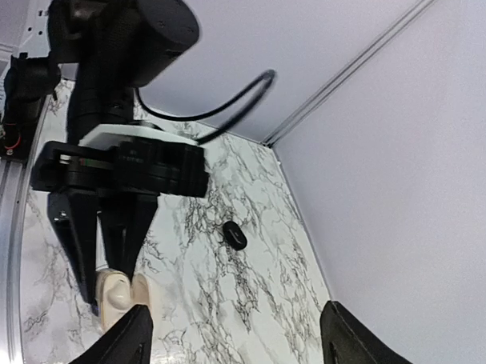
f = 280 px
<question>Say the depth of the case at (118,298). Answer in centimetres. Roughly is fine. Write numbers in words.</question>
<answer>sixteen centimetres</answer>
<question>In the left-right direction, how far is the case at (118,298) from the fingers in centimetres? Roughly is fine. Write numbers in words.</question>
<answer>eight centimetres left</answer>
